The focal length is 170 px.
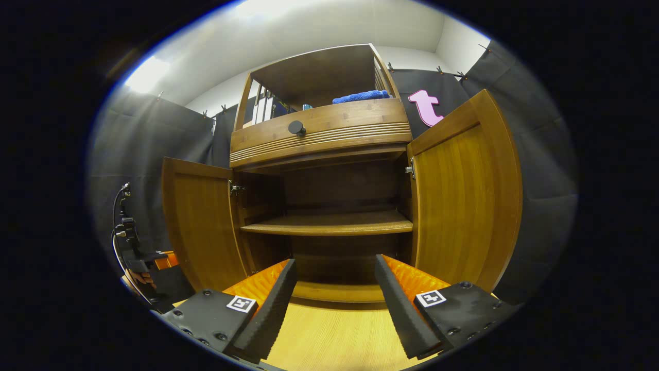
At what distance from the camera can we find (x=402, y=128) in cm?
34.0

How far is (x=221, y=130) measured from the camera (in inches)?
35.06

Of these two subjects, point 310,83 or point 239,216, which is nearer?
point 239,216

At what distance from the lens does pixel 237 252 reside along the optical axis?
420mm

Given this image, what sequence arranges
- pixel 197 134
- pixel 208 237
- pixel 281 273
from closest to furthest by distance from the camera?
1. pixel 281 273
2. pixel 208 237
3. pixel 197 134

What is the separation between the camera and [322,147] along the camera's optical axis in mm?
383

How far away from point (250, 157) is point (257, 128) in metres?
0.107

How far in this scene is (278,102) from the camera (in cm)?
55.8

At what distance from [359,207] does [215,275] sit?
0.656 metres

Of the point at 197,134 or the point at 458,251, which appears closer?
the point at 458,251

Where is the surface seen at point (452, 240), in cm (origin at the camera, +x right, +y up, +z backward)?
(17.5, -8.4, -17.8)

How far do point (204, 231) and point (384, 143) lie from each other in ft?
1.692

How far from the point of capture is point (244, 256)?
0.446 m

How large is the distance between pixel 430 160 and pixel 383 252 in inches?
23.61

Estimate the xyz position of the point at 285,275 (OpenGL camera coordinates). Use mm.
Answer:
(-36, -78, -112)

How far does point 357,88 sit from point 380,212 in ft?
2.521

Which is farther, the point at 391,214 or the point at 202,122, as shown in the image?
the point at 202,122

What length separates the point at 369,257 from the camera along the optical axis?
0.707 metres

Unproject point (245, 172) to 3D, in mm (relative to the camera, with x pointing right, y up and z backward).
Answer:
(-296, 68, -512)

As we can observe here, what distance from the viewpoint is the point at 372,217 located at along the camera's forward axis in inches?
20.59

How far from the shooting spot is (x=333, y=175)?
77.4cm

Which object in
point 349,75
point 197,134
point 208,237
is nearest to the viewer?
point 208,237

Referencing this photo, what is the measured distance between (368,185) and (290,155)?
17.47 inches
